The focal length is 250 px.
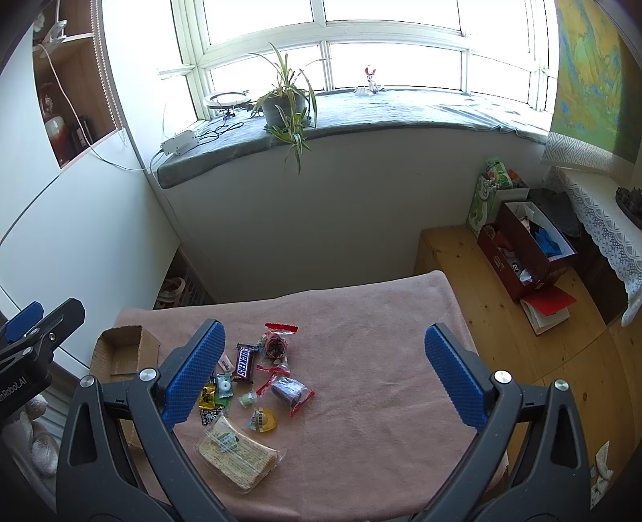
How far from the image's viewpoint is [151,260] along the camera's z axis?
688 millimetres

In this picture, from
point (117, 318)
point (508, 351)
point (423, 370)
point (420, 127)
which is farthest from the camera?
point (420, 127)

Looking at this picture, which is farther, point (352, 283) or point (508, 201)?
point (352, 283)

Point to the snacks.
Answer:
[248, 399]

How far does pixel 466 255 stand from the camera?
796 millimetres

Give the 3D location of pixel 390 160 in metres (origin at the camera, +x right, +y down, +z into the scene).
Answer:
(0.210, -0.292, 0.713)

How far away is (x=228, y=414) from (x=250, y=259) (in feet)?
2.253

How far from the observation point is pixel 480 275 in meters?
0.726

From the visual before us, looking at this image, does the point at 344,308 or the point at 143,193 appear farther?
the point at 143,193

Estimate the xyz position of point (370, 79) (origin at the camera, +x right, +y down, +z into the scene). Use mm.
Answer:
(256, -928, 1057)

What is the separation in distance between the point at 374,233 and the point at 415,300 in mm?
516

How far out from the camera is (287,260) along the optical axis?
96.8 centimetres

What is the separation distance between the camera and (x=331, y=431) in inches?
11.26

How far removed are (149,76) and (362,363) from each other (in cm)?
114.1

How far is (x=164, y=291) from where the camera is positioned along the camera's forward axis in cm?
86.4

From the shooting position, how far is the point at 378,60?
1.058 m

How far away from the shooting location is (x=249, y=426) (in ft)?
0.981

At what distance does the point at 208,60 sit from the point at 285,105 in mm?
953
